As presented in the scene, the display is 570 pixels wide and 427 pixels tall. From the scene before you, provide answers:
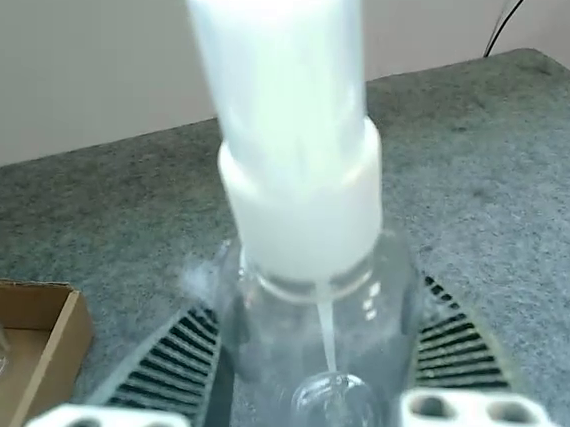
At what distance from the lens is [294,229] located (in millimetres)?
77

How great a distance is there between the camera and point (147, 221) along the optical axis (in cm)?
35.4

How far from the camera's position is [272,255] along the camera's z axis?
0.268 ft

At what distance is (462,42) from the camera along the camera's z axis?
1.908ft

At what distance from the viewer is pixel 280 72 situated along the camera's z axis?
0.064 m

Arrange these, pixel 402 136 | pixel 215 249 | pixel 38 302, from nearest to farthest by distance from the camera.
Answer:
pixel 38 302 → pixel 215 249 → pixel 402 136

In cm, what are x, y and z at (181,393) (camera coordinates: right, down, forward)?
(-2.0, 3.4, 8.7)

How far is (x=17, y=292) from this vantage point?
0.260m

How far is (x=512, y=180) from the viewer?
1.295 ft

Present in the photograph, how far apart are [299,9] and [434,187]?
13.81 inches

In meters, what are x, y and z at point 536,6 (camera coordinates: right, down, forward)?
(0.330, -0.271, 0.585)

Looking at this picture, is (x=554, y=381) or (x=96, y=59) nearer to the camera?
(x=554, y=381)

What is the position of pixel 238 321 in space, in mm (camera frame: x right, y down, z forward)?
(-10, 23, 96)

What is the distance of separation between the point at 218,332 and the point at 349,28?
69 mm

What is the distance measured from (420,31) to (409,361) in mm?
529

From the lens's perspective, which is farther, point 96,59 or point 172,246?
point 96,59

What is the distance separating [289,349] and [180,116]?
397mm

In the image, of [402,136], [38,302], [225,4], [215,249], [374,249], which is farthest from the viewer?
[402,136]

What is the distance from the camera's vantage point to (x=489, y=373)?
7.5 cm

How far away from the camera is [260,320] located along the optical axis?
0.300 feet

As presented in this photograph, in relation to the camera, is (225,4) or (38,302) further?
(38,302)

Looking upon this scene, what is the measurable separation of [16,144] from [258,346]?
1.268ft

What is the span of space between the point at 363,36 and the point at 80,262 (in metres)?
0.372
